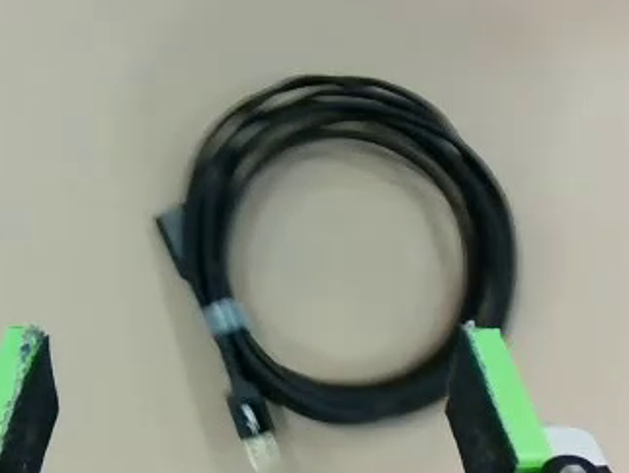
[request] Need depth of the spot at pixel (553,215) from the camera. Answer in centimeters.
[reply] That's 34.2 cm.
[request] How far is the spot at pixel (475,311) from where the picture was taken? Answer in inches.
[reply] About 12.3 in from the camera.
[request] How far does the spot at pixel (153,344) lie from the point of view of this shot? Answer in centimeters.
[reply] Looks like 30.1 cm.
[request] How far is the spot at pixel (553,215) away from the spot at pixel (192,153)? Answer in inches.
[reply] ~7.1 in
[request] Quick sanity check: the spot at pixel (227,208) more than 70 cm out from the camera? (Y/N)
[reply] N.
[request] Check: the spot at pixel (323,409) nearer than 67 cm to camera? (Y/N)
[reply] Y.
